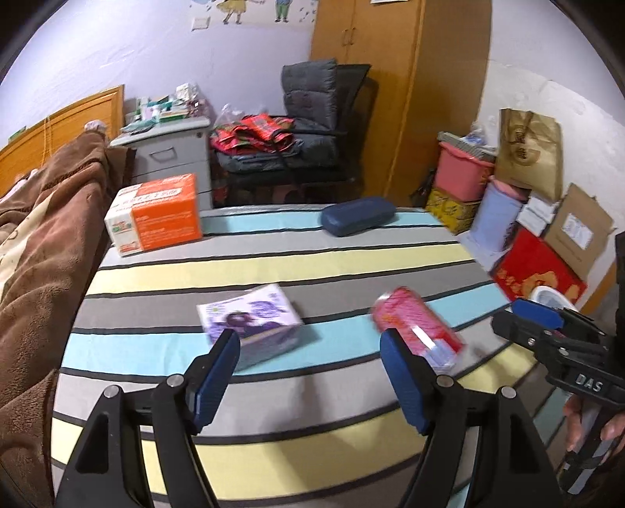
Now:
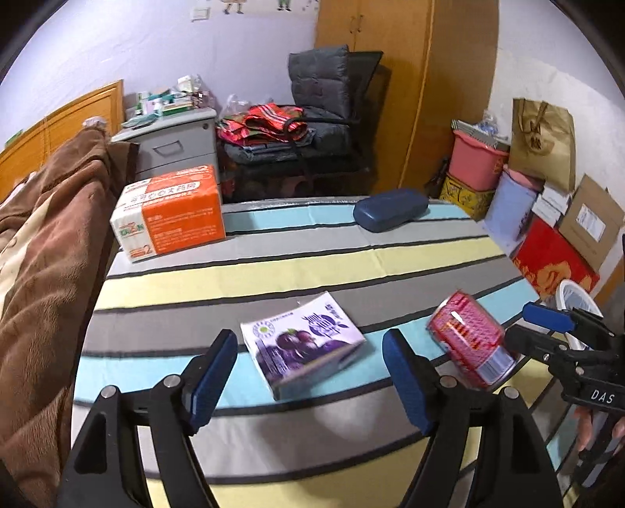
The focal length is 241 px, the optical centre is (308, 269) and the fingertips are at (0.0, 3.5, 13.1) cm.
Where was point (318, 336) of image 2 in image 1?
[259, 317]
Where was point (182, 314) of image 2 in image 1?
[158, 300]
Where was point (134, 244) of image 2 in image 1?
[124, 240]
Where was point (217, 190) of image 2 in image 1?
[197, 196]
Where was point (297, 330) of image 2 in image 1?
[241, 312]
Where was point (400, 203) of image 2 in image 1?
[366, 210]
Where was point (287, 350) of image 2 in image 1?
[231, 327]
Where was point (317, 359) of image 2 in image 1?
[255, 336]
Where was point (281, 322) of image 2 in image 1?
[230, 305]
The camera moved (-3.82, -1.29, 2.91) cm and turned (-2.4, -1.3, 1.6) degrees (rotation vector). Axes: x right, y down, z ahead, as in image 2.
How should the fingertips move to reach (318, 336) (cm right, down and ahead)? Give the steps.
Match in image 1: (259, 317)
Lens distortion: small
With the camera's turn undone = (259, 317) rotated by (2.4, 1.3, -1.6) degrees = (266, 308)
Parallax in x = 266 − 318 = -52 px
Pixels from centre = 266 − 308 = -42 px
Depth = (focal length × move right − pixels from centre × move ahead) / parallax = (241 × (-3.82) − (-42) × 2.91) / (-52) = (-920.62 − (-122.22)) / (-52) = -798.4 / (-52) = 15.4 cm
Right of the camera = (x − centre x) × depth / focal length = (318 − 308) × 15.4 / 241 = 0.6 cm
Down from the camera = (y − centre y) × depth / focal length = (336 − 269) × 15.4 / 241 = 4.3 cm
From the fingertips = (right, down, depth) − fingertips = (0.6, 4.3, 15.4) − (0.0, 3.5, 13.1) = (0.6, 0.8, 2.3) cm
Between the fingers? no
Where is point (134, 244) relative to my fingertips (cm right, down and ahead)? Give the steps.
Match in image 1: (124, 240)
Lens distortion: too large to triangulate
Depth by eye ≈ 21.3 cm
Right of the camera ≈ -19.1 cm
Down from the camera ≈ -2.8 cm
From the fingertips = (right, down, depth) − fingertips = (-19.1, -2.8, 21.3) − (0.0, 3.5, 13.1) = (-19.1, -6.3, 8.2) cm
Between the fingers? no
